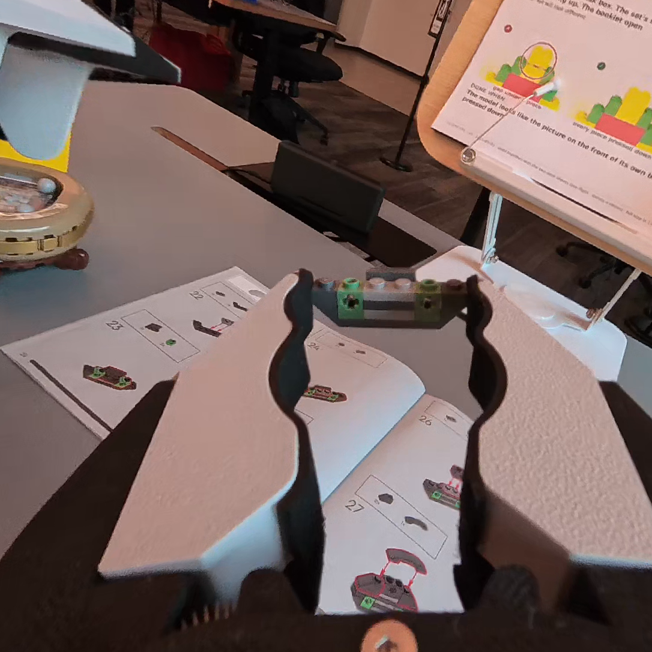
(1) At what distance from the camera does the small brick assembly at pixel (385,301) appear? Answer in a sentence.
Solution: It's 5.8 inches away.
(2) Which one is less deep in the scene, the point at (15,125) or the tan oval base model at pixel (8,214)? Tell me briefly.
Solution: Should be the point at (15,125).
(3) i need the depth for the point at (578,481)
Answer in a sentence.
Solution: It's about 2.7 inches away.
